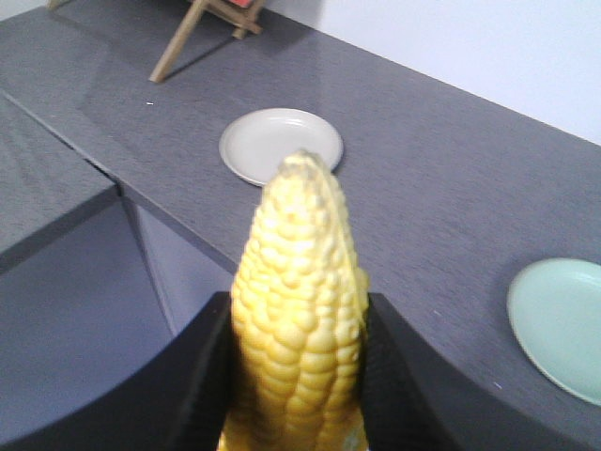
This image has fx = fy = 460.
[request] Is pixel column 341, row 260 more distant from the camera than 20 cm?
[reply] Nope
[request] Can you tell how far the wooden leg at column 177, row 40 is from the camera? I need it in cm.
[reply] Roughly 90.0 cm
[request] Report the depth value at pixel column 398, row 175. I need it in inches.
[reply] Roughly 30.6 in
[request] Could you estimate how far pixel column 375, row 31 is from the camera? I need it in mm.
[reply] Roughly 1014 mm
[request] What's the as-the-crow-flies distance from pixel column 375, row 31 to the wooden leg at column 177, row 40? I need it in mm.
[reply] Roughly 419 mm
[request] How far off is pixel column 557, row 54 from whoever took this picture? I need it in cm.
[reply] Roughly 79.6 cm
